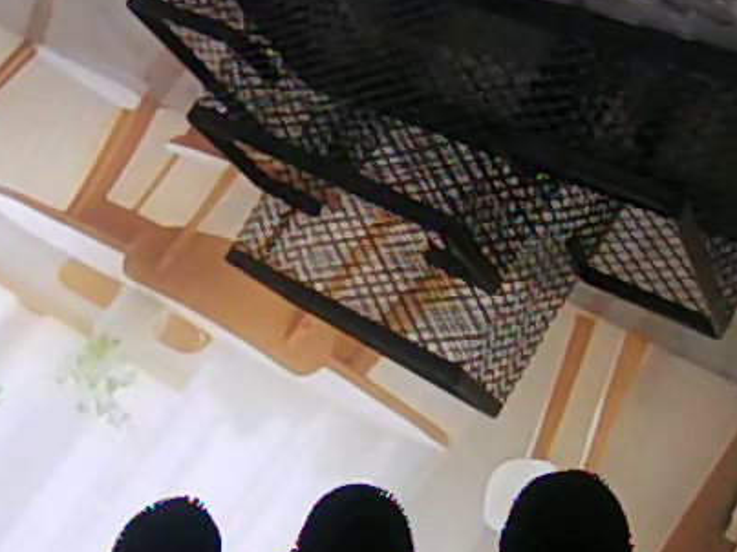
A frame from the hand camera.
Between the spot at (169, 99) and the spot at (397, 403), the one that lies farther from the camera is the spot at (169, 99).
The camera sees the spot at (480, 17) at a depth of 285 millimetres.
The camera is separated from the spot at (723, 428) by 555 millimetres.
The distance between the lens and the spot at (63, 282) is 689 millimetres.
